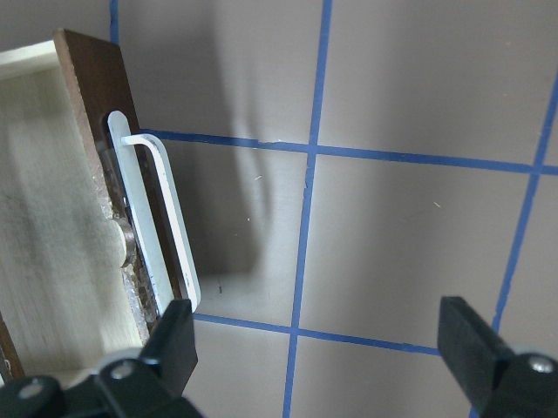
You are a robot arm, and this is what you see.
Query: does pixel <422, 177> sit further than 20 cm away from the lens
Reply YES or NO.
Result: YES
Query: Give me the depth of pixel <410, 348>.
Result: Somewhere near 50.6 cm.
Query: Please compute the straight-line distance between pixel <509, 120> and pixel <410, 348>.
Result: About 28.9 cm.
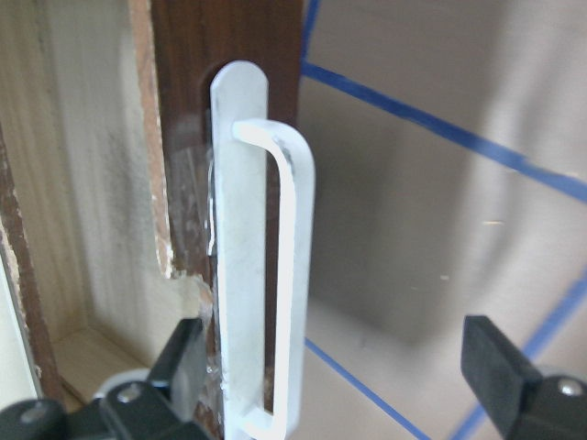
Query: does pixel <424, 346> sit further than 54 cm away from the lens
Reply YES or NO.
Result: NO
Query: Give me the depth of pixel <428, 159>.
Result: Somewhere near 28.1 cm.
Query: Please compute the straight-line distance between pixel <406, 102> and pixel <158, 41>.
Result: About 18.7 cm.
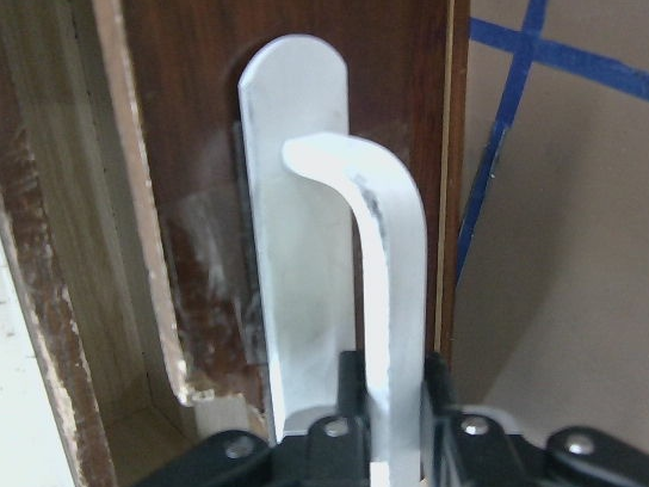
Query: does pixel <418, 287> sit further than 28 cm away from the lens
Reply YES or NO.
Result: NO
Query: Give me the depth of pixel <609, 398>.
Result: Somewhere near 25.8 cm.
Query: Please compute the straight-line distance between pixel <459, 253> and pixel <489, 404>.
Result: About 9.2 cm.
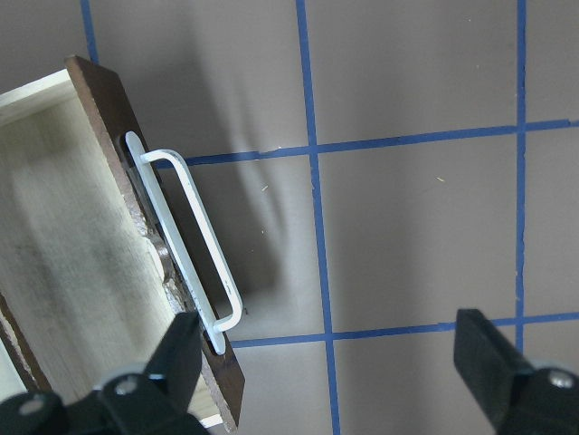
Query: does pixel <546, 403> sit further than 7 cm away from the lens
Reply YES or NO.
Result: YES
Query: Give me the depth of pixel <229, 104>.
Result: Somewhere near 48.0 cm.
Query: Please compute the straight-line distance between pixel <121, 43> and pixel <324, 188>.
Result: About 27.9 cm.
